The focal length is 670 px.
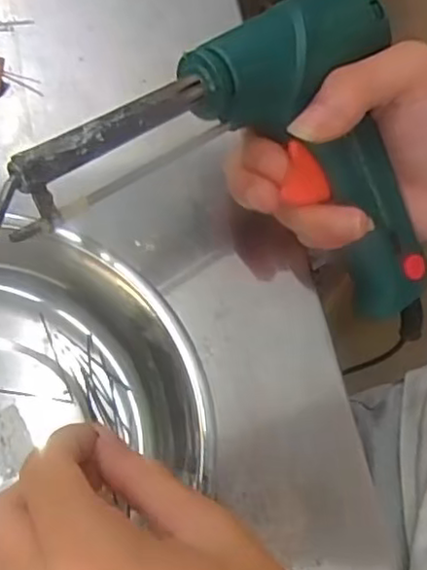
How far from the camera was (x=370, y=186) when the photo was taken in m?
0.308

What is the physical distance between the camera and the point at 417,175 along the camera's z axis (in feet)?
1.026

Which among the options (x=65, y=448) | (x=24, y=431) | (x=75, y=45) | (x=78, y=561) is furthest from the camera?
(x=75, y=45)

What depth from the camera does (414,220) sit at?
333mm

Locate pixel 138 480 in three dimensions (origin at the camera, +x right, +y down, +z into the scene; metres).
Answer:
(-0.025, 0.066, 0.219)

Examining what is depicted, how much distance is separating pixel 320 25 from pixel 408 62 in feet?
0.125

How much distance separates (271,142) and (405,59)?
2.38 inches

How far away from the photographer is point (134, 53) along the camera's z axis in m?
0.367

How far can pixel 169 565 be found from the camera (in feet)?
0.571

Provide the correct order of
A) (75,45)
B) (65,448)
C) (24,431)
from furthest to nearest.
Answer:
1. (75,45)
2. (24,431)
3. (65,448)

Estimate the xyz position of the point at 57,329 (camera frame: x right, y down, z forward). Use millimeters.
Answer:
(-72, 20, 300)

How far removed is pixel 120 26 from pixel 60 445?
24.7 centimetres

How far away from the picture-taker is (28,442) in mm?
279

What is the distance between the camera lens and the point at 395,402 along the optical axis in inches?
17.97

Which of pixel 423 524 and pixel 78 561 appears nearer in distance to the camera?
pixel 78 561

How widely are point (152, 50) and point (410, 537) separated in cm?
30.4

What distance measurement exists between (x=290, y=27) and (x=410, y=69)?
5.1cm

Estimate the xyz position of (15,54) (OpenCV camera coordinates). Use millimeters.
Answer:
(-106, -121, 352)

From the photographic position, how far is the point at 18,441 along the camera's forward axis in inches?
10.98

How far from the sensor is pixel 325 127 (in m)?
0.273

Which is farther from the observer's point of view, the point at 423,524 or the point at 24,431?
the point at 423,524

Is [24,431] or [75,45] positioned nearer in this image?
[24,431]

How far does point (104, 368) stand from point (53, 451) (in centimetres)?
8.6
